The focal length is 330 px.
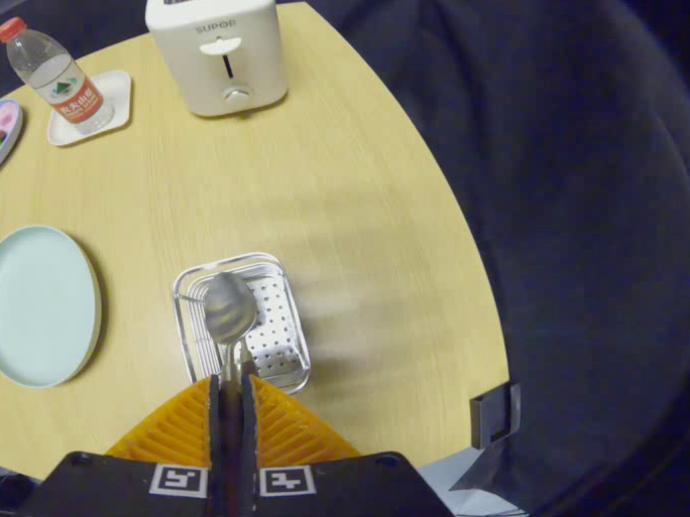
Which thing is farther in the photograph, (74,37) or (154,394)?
(74,37)

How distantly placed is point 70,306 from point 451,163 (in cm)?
89.0

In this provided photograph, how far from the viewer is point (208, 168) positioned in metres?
0.317

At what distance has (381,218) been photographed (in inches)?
13.01

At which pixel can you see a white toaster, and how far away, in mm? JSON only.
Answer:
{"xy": [217, 46], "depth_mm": 206}

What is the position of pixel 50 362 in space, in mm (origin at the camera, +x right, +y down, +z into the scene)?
(-295, 141, 222)

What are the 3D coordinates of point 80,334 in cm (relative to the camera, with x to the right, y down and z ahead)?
(-25.7, 9.7, 24.0)

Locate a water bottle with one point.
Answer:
(52, 77)

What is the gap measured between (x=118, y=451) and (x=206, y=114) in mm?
372

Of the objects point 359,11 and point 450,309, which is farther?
point 359,11

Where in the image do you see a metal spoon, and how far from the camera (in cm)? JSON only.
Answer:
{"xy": [229, 306], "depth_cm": 17.0}

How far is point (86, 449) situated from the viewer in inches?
8.02

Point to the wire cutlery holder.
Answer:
(296, 326)

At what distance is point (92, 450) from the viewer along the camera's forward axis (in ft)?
0.675

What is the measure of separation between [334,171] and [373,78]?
0.627 feet

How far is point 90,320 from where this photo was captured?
0.245 metres

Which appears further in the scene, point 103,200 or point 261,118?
point 261,118

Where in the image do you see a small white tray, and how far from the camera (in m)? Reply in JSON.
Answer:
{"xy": [110, 109], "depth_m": 0.302}

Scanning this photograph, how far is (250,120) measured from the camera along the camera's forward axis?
0.340 metres

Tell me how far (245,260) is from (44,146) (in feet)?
1.218

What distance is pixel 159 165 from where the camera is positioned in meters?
0.309

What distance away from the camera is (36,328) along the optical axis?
228mm

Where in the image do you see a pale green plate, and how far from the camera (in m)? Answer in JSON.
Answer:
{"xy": [38, 305], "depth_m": 0.234}
